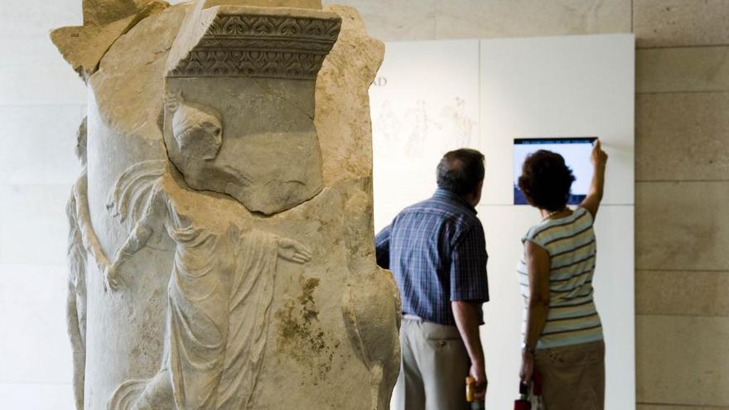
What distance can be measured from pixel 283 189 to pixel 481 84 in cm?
347

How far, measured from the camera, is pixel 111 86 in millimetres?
3268

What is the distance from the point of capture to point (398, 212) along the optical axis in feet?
21.0

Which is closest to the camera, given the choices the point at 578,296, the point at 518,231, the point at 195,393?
the point at 195,393

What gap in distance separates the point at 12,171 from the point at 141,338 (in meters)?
4.38

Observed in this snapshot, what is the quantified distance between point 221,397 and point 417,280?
2.33 m

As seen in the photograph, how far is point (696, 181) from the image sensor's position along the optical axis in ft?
21.2

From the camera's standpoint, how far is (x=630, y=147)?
6180mm

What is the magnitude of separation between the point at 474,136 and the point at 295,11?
3.59 meters

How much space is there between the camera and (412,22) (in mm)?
6738

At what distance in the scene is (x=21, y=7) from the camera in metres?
7.12

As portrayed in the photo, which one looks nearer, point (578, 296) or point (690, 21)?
point (578, 296)

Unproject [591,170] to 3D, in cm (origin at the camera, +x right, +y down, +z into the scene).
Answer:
(130, -20, 616)

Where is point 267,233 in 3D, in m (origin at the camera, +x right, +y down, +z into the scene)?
(-0.27, 0.08, 3.00)

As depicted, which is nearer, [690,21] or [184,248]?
[184,248]

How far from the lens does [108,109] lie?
3199mm

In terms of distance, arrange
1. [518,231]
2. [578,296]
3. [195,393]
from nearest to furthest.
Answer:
[195,393] → [578,296] → [518,231]

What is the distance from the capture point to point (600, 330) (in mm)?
5016

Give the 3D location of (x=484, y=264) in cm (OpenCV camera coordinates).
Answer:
(56, 28, 508)

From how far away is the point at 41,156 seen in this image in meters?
7.05

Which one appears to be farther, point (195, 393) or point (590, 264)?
point (590, 264)

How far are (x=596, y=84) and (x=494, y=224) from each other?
99 centimetres

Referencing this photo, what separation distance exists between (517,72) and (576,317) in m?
1.84
